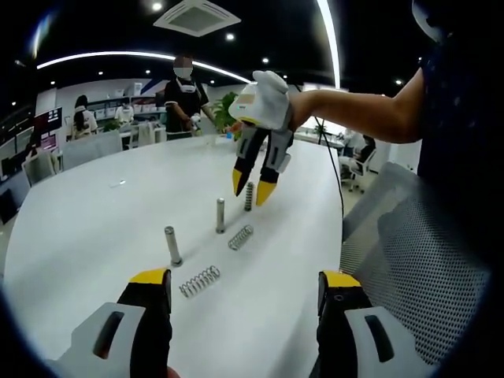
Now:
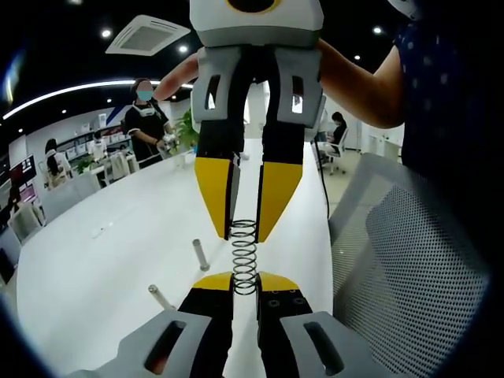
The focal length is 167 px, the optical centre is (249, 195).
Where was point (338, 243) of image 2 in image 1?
[349, 240]
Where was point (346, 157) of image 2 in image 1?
[367, 178]
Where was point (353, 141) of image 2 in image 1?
[378, 164]
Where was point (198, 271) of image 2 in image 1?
[211, 231]
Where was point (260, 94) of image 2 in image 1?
hidden
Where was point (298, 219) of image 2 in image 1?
[315, 211]
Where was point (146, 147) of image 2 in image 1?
[178, 122]
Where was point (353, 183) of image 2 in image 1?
[372, 189]
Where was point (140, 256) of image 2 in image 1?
[156, 210]
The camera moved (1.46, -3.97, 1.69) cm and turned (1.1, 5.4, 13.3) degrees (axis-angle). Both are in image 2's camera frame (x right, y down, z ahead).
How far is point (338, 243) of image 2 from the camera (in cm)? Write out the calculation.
Match in image 1: (349, 240)
Lens distortion: too large to triangulate
Depth by eye ≈ 27.4 cm
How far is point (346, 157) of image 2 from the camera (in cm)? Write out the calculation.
Match in image 1: (367, 178)
Lens distortion: too large to triangulate
Depth by eye ≈ 400.7 cm
